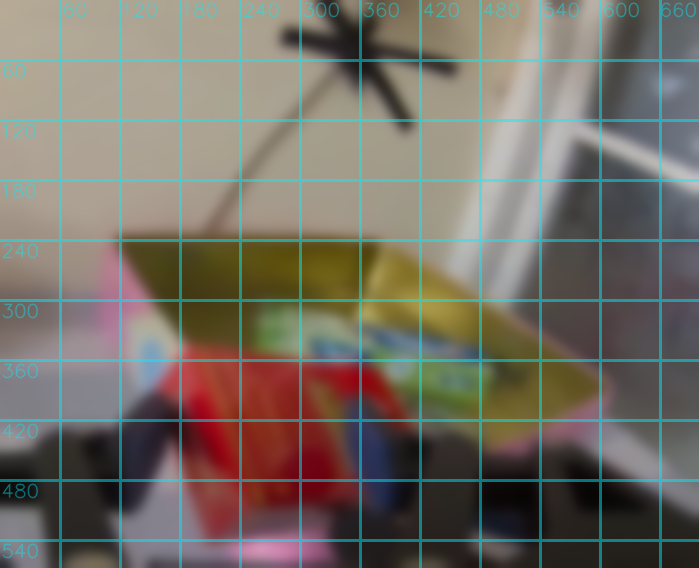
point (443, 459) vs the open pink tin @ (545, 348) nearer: Point (443, 459).
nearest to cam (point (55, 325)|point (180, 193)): Point (55, 325).
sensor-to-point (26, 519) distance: 0.232 m.
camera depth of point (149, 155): 0.459 m.
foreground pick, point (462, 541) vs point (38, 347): Point (462, 541).
